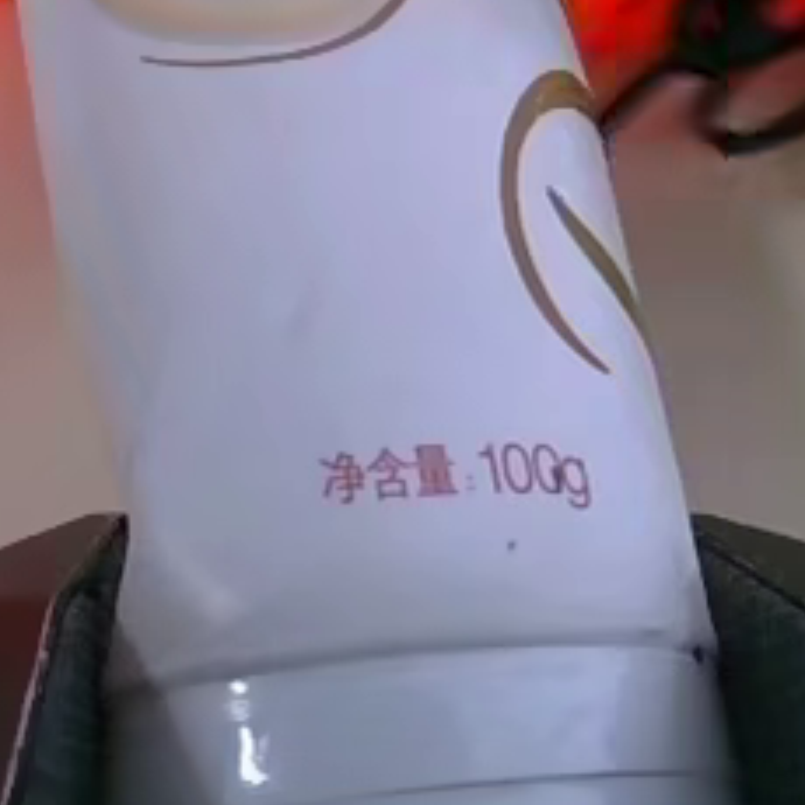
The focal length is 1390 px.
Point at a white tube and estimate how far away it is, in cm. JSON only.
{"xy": [414, 687], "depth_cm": 7.7}
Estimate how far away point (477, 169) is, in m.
0.10
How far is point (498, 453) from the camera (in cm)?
8.5
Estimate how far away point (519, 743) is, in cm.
7.6
